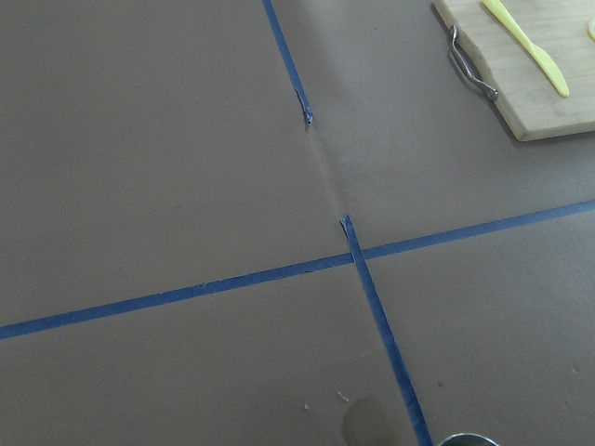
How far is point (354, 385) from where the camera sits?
0.33m

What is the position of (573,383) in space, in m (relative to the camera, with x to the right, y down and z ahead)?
(0.219, 0.126, 0.342)

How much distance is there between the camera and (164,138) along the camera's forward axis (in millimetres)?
422

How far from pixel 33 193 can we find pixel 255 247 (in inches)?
7.98

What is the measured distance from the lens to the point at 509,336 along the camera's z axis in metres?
0.36

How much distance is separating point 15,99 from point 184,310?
0.936 ft

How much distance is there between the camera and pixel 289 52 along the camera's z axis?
1.622 feet

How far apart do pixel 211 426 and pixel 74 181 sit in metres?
0.24

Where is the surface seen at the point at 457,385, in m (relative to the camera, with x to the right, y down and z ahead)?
(0.124, 0.124, 0.334)

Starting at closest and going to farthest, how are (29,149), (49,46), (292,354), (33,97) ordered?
1. (292,354)
2. (29,149)
3. (33,97)
4. (49,46)

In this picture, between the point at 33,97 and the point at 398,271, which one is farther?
the point at 33,97

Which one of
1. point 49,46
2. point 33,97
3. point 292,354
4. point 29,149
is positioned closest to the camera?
point 292,354

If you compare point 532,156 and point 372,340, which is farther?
point 532,156

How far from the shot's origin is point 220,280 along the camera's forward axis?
358 mm

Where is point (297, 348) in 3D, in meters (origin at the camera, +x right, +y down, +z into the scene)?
(-0.001, 0.096, 0.337)

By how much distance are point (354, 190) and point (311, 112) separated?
4.01 inches

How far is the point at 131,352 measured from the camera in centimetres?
32.5

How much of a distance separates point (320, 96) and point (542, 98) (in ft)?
0.80

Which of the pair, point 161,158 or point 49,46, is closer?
point 161,158

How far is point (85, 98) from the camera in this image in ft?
1.43

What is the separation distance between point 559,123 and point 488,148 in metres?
0.08

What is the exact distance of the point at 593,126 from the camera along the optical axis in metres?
0.47

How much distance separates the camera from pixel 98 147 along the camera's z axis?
410 mm
